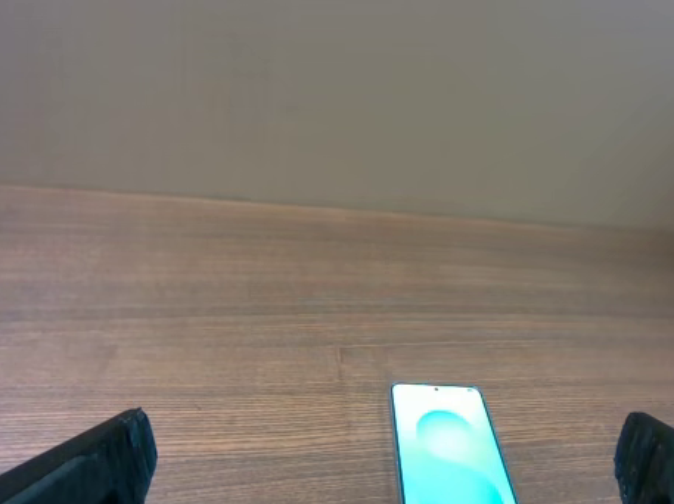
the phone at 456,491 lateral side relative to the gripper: right
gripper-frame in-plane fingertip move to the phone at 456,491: 4 cm to the right, 18 cm down
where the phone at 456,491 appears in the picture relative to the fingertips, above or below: below
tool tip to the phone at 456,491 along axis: 13 cm
